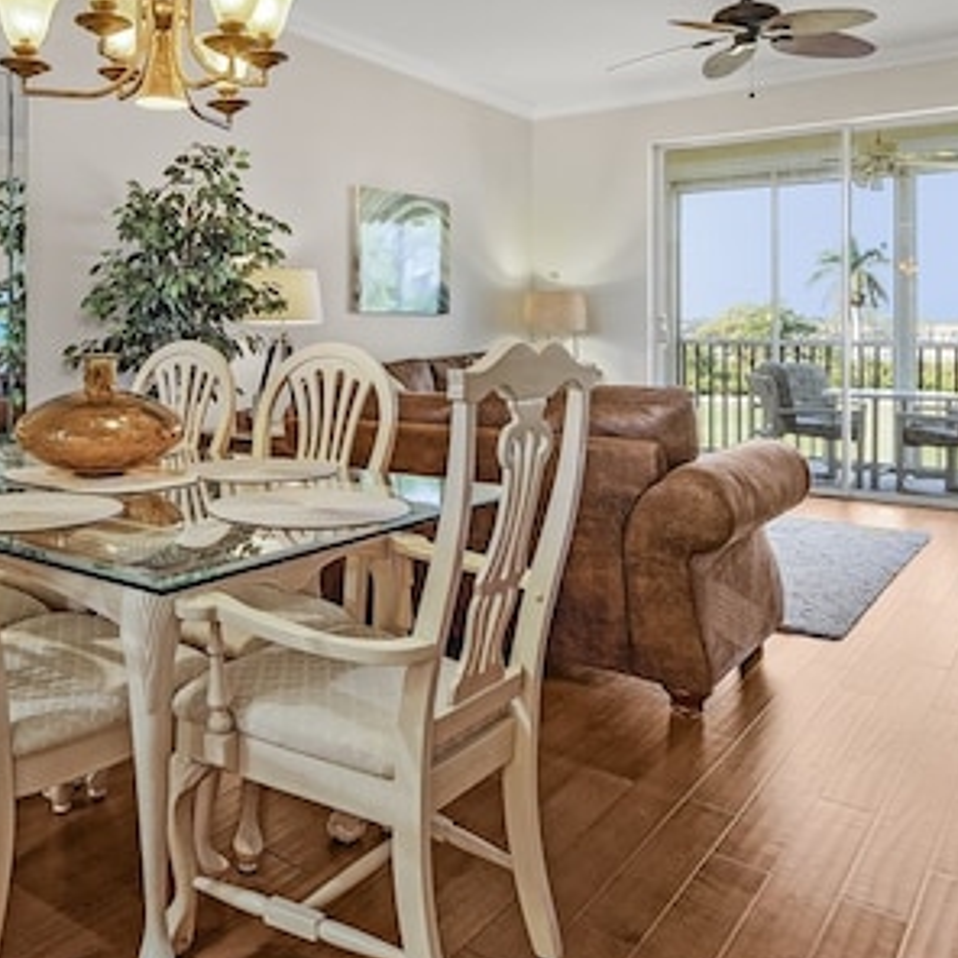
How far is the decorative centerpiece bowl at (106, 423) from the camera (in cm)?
220.9
